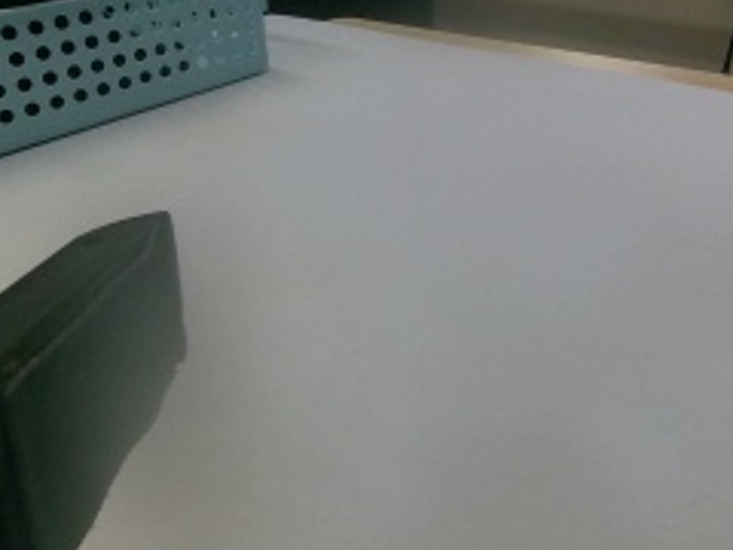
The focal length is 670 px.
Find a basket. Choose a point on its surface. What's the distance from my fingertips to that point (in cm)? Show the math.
Where the fingertips would meet: pixel (487, 230), depth ≈ 11.2 cm
Basket: pixel (35, 74), depth ≈ 39.5 cm
Ahead = object depth − fingertip depth = 39.5 − 11.2 = 28.3 cm
Right of the fingertips ≈ -24.8 cm
Down from the fingertips ≈ -7.6 cm
Distance = √(ahead² + right² + down²) = √(28.3² + (-24.8)² + (-7.6)²) = 38.4 cm
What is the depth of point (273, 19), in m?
0.685
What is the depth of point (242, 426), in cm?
20.3
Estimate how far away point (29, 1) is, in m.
0.430
